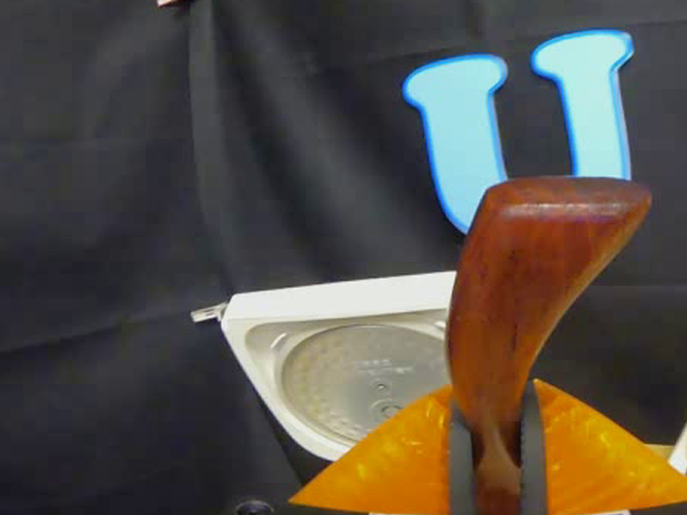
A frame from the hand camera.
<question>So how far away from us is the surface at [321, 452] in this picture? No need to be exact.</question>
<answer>around 0.45 m</answer>
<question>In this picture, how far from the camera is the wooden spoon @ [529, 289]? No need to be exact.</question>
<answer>around 0.09 m</answer>
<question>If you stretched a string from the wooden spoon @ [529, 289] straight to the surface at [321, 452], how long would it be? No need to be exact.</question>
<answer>around 0.42 m</answer>
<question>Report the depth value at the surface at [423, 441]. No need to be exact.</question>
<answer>around 0.11 m</answer>
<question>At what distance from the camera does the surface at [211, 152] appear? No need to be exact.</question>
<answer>around 0.92 m</answer>
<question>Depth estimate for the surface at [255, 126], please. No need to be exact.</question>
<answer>around 0.85 m</answer>
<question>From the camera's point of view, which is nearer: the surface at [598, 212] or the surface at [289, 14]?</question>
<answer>the surface at [598, 212]</answer>
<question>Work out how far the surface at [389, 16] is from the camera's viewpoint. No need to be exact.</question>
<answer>around 0.66 m</answer>
